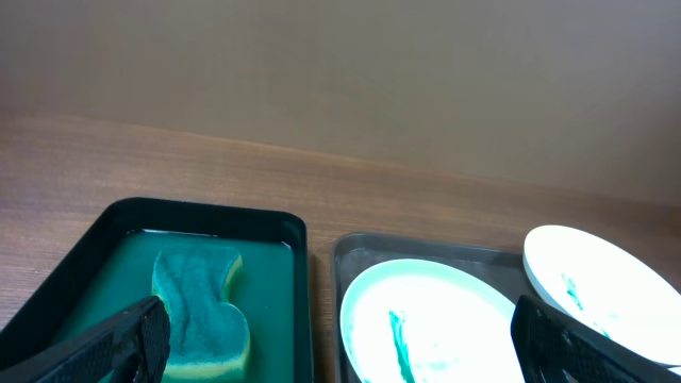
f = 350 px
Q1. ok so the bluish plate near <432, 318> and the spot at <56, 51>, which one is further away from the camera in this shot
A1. the spot at <56, 51>

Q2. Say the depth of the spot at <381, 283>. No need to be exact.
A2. about 34 cm

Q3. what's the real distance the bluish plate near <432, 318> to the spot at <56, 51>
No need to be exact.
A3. about 63 cm

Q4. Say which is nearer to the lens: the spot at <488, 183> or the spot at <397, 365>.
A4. the spot at <397, 365>

